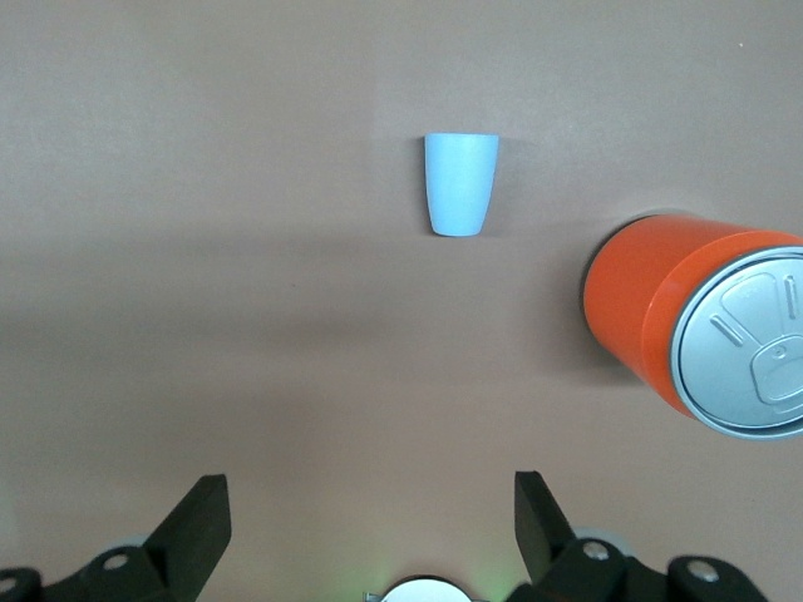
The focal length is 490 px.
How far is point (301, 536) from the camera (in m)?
0.70
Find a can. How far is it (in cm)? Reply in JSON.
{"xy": [693, 300], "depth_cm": 37.9}
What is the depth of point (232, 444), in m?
0.66
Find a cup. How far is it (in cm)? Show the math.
Pixel: (461, 159)
Endpoints: (461, 133), (461, 236)
Size in the image = 236 − 133 = 103 px
True size ≈ 10.6 cm
Distance = focal length × true size / size in the image = 490 × 10.6 / 103 = 50.4 cm
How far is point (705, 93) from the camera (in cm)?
52.1
